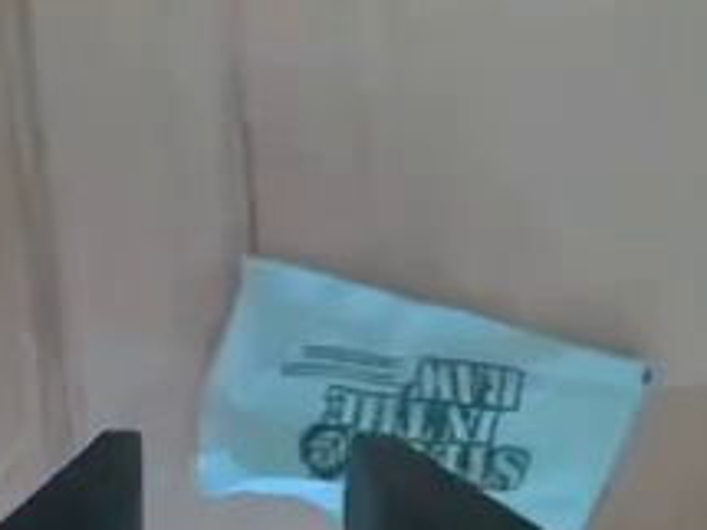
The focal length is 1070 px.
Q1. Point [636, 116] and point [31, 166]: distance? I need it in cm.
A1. 7.5

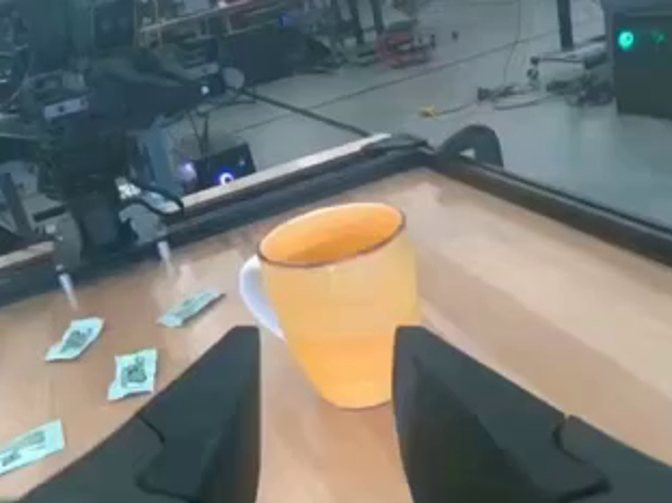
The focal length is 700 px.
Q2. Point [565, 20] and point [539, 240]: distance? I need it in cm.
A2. 445.7

